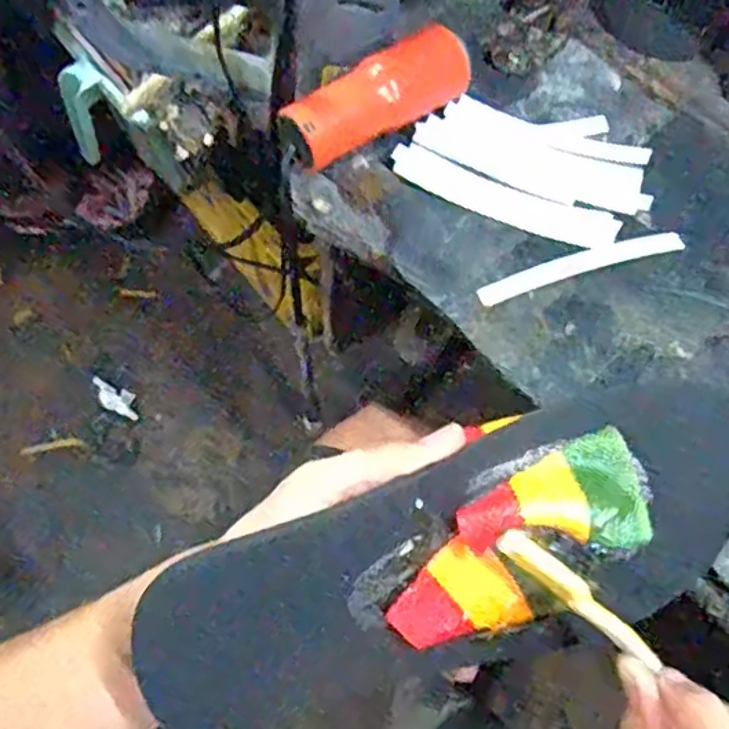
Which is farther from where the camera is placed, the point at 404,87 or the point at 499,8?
the point at 499,8

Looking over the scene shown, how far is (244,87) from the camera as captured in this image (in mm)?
565

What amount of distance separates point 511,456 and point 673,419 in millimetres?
151

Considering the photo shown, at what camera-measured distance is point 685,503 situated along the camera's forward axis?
0.413 meters

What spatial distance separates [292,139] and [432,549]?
0.272 metres

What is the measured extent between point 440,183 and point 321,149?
0.256 feet

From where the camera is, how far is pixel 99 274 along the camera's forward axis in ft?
2.775

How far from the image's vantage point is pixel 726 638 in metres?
0.396

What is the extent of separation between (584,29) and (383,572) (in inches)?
16.51

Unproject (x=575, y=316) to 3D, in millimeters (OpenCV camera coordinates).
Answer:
(124, -28, 453)

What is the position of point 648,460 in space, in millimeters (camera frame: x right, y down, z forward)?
(155, 53, 418)

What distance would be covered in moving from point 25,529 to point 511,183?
81.7cm

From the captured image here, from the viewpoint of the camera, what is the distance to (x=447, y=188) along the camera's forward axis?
48.4 cm

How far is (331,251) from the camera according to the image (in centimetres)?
50.9

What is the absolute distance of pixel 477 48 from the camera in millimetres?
550

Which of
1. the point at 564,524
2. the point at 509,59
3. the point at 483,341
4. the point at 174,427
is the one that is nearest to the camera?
the point at 564,524

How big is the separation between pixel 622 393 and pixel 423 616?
185 millimetres

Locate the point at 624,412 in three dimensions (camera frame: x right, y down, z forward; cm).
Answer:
(14.6, 2.7, 42.9)

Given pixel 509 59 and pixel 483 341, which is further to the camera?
pixel 509 59

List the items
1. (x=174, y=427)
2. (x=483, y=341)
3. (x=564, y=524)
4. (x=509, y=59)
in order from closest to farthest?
(x=564, y=524) → (x=483, y=341) → (x=509, y=59) → (x=174, y=427)

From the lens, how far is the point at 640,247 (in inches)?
18.45

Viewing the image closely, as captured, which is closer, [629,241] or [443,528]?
[443,528]

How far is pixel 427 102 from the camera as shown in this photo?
19.27 inches
